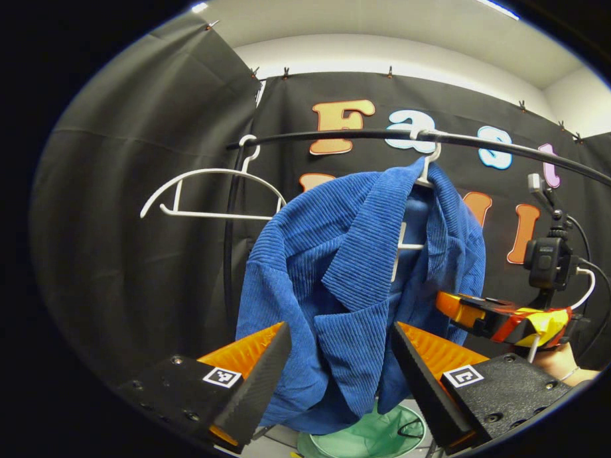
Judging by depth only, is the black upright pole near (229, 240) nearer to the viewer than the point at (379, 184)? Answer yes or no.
no

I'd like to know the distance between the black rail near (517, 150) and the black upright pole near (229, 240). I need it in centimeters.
54.9

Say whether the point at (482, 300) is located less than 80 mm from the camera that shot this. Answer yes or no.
no

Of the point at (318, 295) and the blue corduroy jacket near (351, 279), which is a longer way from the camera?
point at (318, 295)

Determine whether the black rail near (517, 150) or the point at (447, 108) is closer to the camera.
black rail near (517, 150)

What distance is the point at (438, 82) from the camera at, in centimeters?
70.1

